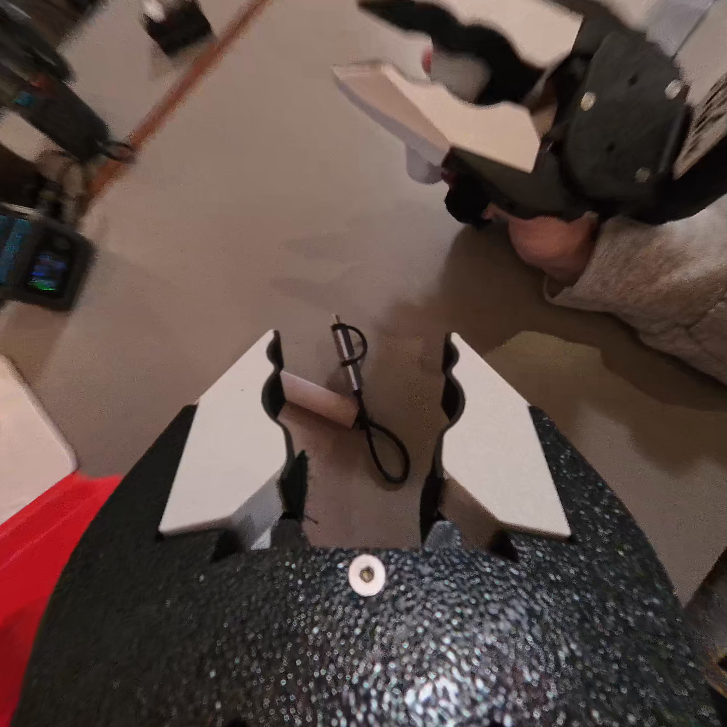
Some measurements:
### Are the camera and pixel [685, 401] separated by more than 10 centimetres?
yes

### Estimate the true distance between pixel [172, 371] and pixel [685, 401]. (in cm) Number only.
39.7

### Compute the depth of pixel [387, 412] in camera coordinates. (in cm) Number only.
23.9

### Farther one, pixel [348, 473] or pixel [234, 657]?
pixel [348, 473]

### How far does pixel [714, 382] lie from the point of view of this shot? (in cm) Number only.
21.5

